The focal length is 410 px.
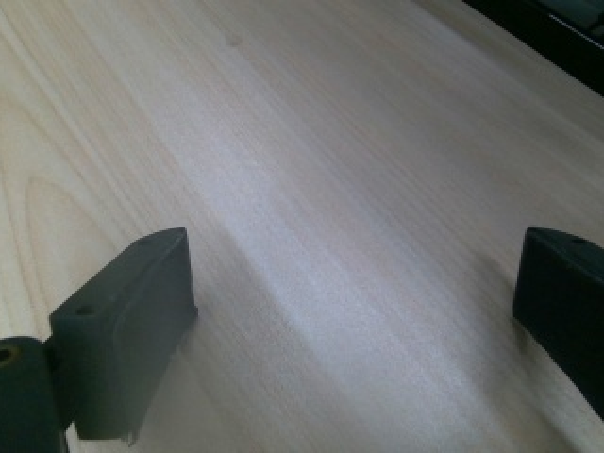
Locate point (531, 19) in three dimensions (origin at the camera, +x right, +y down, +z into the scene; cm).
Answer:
(8.0, -7.2, 13.9)

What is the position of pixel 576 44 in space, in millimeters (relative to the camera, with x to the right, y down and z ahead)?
(90, -60, 130)

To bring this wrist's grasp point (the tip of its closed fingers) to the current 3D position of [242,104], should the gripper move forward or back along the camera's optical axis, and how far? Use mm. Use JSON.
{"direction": "forward", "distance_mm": 25}

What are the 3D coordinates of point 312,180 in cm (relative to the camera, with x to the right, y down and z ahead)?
(0.3, -1.4, 12.1)

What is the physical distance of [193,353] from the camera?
0.323 feet

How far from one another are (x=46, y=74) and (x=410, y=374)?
0.511 ft

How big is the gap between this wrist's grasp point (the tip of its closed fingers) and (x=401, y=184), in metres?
0.026

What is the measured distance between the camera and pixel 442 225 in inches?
4.39

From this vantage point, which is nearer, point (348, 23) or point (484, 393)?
point (484, 393)

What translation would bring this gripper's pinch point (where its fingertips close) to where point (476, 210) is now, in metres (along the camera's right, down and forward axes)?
(0.036, -0.011, 0.001)

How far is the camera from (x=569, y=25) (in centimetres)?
13.1

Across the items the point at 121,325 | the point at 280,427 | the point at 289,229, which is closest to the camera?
the point at 121,325

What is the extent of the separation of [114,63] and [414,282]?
129 millimetres

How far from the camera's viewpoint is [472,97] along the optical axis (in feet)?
0.438

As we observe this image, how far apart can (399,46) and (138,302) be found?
127mm

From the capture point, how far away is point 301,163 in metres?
0.124

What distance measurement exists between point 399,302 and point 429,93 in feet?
0.242

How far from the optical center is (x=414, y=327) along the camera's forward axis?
9.9cm

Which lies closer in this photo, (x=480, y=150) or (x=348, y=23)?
(x=480, y=150)

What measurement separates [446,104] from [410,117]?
0.013 metres

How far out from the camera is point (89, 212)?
119 millimetres

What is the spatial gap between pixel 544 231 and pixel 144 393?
0.082 metres

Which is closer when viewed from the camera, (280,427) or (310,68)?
(280,427)

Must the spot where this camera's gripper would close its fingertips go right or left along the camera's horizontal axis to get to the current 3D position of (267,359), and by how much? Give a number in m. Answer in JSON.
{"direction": "left", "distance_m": 0.021}

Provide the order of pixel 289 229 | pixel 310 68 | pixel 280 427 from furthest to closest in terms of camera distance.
pixel 310 68, pixel 289 229, pixel 280 427

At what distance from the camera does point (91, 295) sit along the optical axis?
6.5cm

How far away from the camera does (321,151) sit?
12.6 cm
